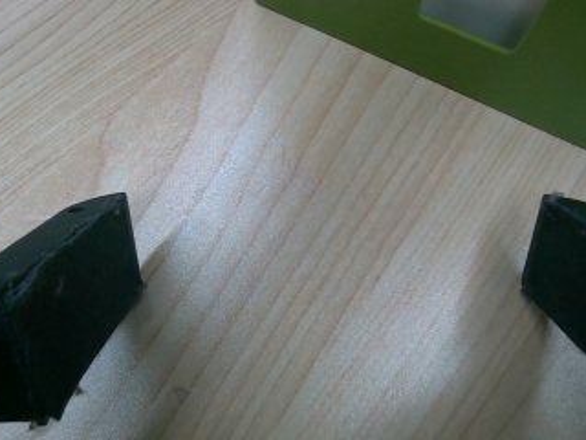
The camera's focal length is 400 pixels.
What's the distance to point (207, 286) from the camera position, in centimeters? Point (207, 286) sits about 9.5 cm away.
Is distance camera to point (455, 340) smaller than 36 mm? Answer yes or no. No
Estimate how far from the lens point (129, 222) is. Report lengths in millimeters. That's 81 mm.
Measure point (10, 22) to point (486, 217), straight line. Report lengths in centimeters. Close to 15.5 cm.
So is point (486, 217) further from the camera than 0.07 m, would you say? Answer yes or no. Yes
